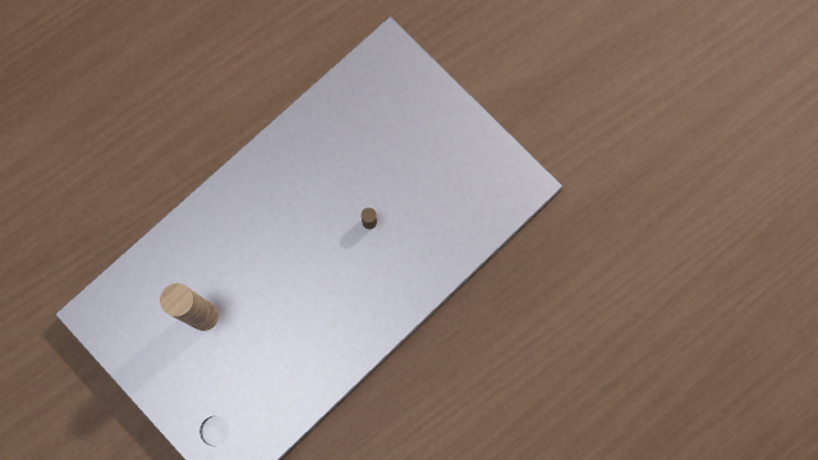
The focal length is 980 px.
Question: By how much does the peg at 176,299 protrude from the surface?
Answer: ~41 millimetres

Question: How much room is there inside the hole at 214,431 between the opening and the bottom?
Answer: ~5 millimetres

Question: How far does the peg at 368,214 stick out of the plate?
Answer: ~11 millimetres

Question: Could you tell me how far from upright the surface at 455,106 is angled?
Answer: ~90°

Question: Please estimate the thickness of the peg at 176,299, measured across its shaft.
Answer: ~9 millimetres

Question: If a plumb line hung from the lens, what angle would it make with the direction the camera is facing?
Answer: ~12°

